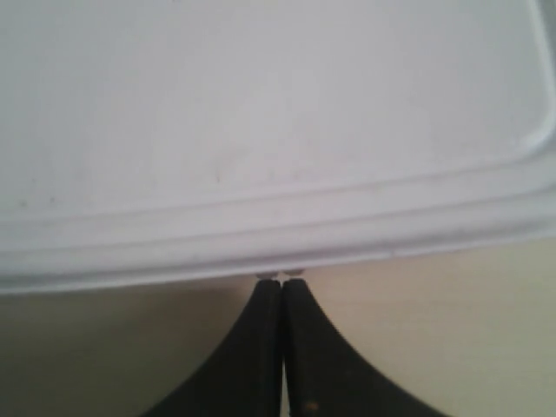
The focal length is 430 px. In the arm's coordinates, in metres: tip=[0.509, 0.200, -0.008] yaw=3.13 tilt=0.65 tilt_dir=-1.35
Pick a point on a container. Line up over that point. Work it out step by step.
Container: at (261, 131)
Going straight down, the gripper lands at: (289, 312)
Offset right in the picture ≈ -0.011 m
Offset up in the picture ≈ 0.065 m
Picture right, in the arm's axes = (cos(yaw), sin(yaw)) = (cos(3.13), sin(3.13)) = (-1.000, 0.012)
Picture up, in the arm's axes = (-sin(yaw), cos(yaw)) = (-0.012, -1.000)
Move = offset right · picture right + offset up · picture up = -0.011 · (-1.000, 0.012) + 0.065 · (-0.012, -1.000) = (0.010, -0.065) m
Goal = tip + move = (0.509, 0.200) + (0.010, -0.065) = (0.519, 0.135) m
Length of the move = √(0.010² + (-0.065)²) = 0.066 m
Lined up already (within 0.02 m)? 0.066 ≥ 0.02, so no
